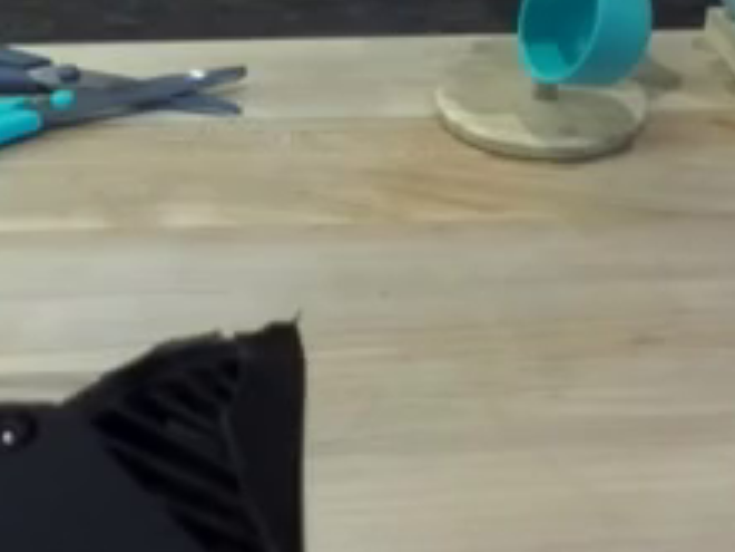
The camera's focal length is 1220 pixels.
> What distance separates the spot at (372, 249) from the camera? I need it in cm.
The camera is 50.6 cm from the spot at (372, 249).
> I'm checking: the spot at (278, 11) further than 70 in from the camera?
Yes.
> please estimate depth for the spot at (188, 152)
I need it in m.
The depth is 0.566 m.
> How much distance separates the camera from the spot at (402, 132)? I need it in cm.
58.5 cm.
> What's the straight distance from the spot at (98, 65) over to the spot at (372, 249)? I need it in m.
~0.215 m
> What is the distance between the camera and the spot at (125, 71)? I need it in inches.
Depth: 24.6 in.
